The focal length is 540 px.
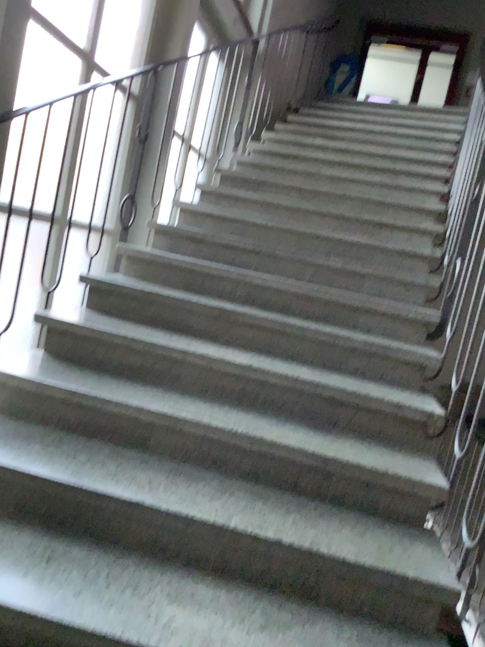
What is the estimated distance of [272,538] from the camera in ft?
4.68

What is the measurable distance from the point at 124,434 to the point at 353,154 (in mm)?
3366

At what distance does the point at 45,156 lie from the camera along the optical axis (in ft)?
7.81

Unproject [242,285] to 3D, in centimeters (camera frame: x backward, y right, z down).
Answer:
(-268, 0, -15)

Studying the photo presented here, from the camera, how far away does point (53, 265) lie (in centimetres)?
236

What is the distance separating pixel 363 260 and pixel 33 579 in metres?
2.25

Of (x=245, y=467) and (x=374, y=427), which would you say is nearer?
(x=245, y=467)

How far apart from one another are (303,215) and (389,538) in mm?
2273

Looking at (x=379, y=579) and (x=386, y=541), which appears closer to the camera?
(x=379, y=579)

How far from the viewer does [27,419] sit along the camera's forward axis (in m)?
1.87

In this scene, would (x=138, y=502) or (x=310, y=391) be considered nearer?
(x=138, y=502)

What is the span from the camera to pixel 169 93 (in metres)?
3.08

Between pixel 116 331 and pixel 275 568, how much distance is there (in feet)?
3.66

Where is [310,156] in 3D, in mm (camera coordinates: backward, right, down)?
(-4344, 559, -1293)

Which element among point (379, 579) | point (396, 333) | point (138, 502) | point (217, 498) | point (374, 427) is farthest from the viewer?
point (396, 333)

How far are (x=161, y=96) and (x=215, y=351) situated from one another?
5.61ft

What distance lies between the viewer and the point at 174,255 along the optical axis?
2818 mm

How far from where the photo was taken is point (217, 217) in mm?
3402

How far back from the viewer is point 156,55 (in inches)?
137

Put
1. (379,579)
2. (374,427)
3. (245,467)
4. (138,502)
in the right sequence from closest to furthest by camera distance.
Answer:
(379,579), (138,502), (245,467), (374,427)

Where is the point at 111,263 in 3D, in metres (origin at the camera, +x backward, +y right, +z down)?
(-2.75, -0.67, -0.27)

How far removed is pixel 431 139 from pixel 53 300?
353 cm

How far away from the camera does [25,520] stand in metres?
1.55
